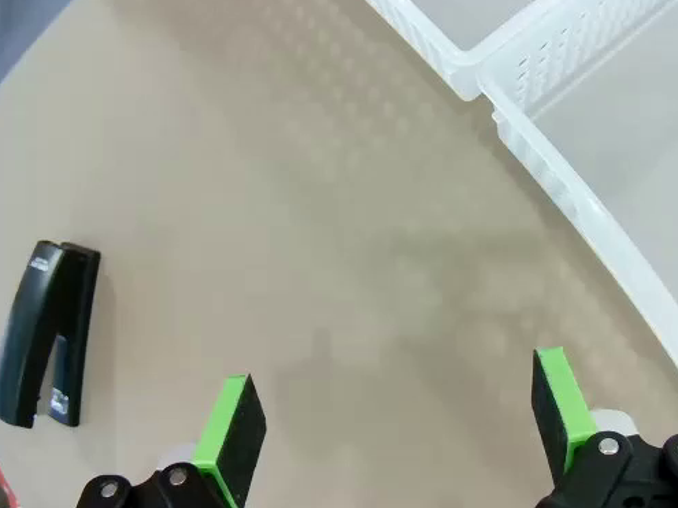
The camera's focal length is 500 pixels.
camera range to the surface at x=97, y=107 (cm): 30
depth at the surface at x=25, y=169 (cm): 32
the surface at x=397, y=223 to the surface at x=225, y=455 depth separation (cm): 14
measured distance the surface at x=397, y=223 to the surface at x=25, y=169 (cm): 28
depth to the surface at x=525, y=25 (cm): 16
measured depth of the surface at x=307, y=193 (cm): 26
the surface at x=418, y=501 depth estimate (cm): 24
